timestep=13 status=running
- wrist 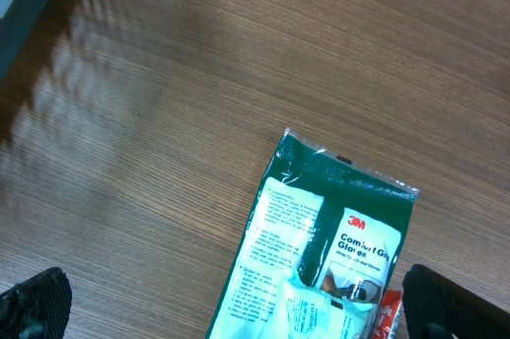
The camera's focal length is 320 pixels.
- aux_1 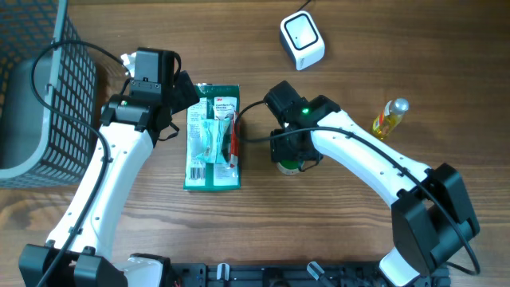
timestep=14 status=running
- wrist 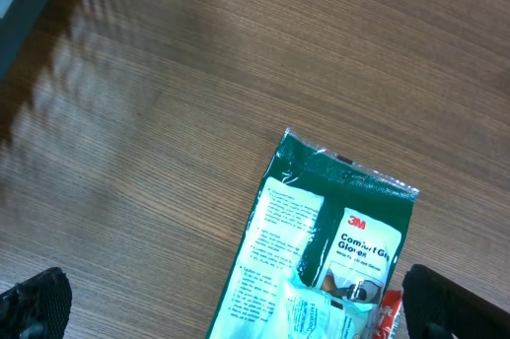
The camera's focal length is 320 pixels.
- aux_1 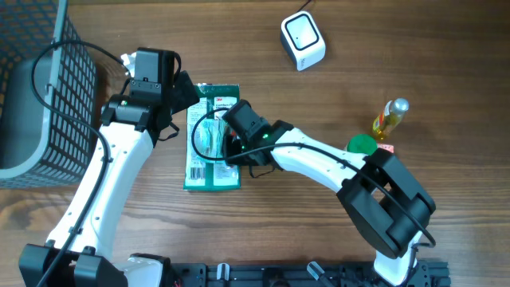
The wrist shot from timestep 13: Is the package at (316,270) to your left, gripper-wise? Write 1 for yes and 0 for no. 0
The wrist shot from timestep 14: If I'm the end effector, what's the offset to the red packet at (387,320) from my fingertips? Shift 4.6 in to the right, 5.6 in down and 4.0 in forward.
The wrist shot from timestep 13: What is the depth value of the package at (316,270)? It's roughly 10.4 in from the lens.
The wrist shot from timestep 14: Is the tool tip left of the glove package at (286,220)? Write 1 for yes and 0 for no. 1
